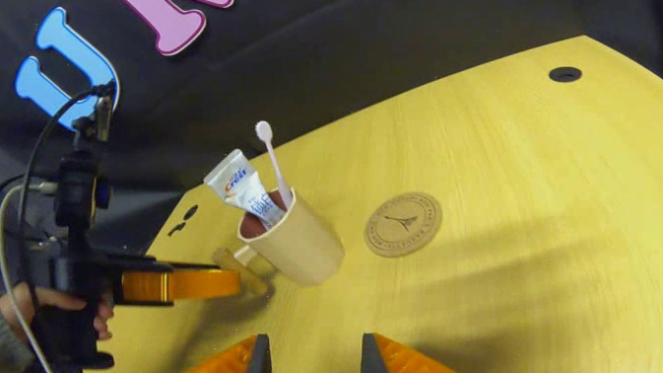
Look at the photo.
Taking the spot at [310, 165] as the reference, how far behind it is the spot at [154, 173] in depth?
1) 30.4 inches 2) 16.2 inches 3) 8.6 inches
3

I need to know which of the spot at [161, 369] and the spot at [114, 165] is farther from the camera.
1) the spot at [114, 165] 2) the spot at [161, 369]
1

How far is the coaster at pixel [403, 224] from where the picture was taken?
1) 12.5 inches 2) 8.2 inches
1

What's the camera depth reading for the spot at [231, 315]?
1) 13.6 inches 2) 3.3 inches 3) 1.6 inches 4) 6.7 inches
1

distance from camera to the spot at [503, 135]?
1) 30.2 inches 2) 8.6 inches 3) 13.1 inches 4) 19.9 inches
3

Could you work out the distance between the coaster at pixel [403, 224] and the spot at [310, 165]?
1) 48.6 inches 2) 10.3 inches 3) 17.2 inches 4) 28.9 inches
2

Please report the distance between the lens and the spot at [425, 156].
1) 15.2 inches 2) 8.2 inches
1

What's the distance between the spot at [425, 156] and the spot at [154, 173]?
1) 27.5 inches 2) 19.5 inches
1

